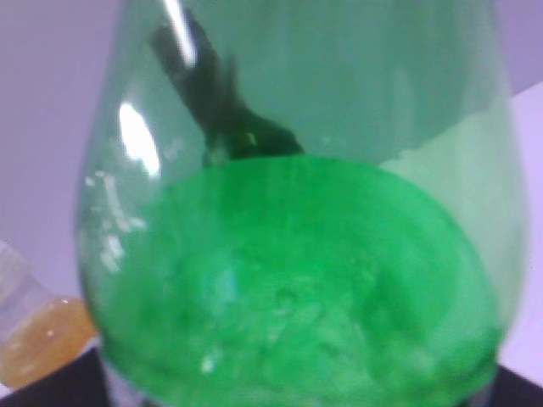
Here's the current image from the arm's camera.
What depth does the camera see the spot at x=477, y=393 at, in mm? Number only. 64
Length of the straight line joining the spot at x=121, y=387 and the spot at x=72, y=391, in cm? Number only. 0.7
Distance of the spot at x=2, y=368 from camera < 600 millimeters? Yes.
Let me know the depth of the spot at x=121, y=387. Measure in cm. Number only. 6.6
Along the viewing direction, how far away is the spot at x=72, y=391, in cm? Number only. 6.4
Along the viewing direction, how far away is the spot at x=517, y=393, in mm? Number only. 64
